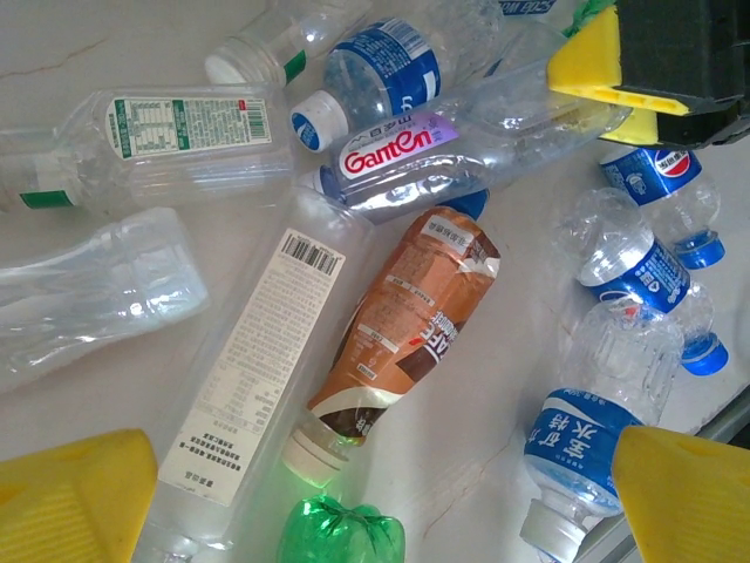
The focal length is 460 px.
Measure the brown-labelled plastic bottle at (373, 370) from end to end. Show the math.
Actual span ~ 19.5 cm
Edges: (302, 477), (486, 202)
Apparent span = sqrt((486 - 302)**2 + (477 - 202)**2) = 331 px
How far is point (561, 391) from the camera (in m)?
0.285
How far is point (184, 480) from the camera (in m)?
0.190
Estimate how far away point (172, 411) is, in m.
0.202
